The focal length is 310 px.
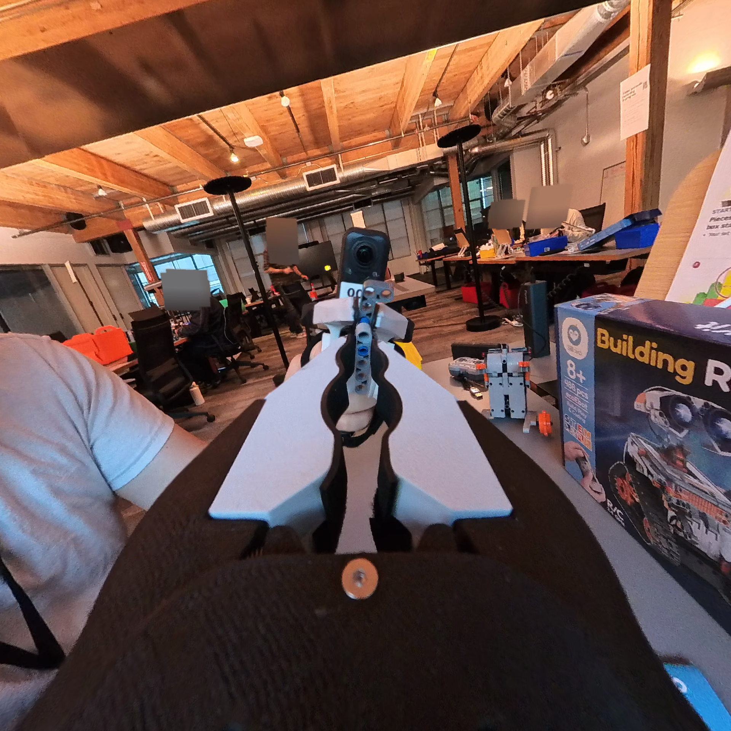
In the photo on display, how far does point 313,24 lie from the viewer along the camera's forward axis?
7.205 feet

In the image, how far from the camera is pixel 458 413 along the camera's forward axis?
9.0 cm

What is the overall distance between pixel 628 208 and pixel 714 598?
374.2cm

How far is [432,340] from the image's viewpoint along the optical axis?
3459mm

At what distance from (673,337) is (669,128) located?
659.9 cm

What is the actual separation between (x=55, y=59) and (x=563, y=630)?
3.964 metres

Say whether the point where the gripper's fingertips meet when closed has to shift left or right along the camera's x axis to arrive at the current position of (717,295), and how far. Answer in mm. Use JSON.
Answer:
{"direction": "right", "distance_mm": 334}

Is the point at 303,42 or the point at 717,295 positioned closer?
the point at 717,295

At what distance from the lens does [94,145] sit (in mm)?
4244

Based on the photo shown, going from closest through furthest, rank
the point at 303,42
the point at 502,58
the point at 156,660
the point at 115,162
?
1. the point at 156,660
2. the point at 303,42
3. the point at 502,58
4. the point at 115,162

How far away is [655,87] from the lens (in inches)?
96.08

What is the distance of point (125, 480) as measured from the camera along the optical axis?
0.370 meters

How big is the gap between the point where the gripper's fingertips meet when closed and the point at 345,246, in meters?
0.164

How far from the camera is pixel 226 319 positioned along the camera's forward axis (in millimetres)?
3420

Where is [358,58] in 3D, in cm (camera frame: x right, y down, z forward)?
(-5.3, -229.5, 228.9)

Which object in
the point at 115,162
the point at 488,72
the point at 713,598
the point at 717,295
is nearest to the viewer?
the point at 713,598

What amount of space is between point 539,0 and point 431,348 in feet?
8.743

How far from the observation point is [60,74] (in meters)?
2.307

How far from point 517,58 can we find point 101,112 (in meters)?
5.389

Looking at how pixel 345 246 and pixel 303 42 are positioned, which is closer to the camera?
pixel 345 246

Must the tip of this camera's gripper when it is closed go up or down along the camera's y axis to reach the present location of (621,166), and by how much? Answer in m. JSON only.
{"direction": "up", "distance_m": 3.133}

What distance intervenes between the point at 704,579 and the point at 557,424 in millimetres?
282

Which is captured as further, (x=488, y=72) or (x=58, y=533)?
(x=488, y=72)

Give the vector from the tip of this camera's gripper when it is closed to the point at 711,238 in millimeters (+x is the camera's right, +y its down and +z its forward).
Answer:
(337, -110, 145)

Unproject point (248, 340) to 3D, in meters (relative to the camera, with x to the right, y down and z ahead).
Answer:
(-1.807, -0.378, 4.719)

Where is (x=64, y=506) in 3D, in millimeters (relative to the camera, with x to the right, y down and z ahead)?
(-314, 147, 320)

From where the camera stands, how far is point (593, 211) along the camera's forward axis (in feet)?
10.967
